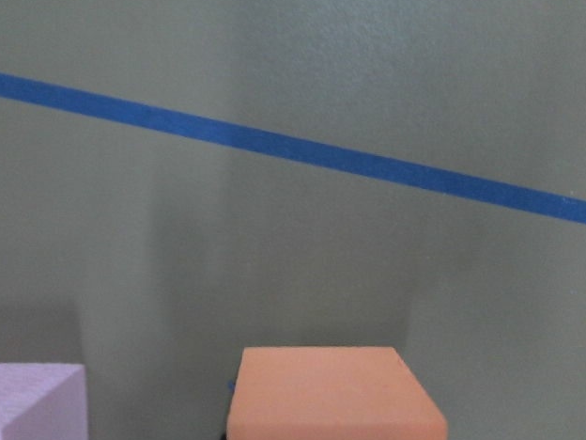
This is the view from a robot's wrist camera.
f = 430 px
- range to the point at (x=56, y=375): 183 mm
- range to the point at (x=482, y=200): 193 mm
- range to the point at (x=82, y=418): 193 mm
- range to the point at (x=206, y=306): 196 mm
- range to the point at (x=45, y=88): 189 mm
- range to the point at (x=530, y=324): 196 mm
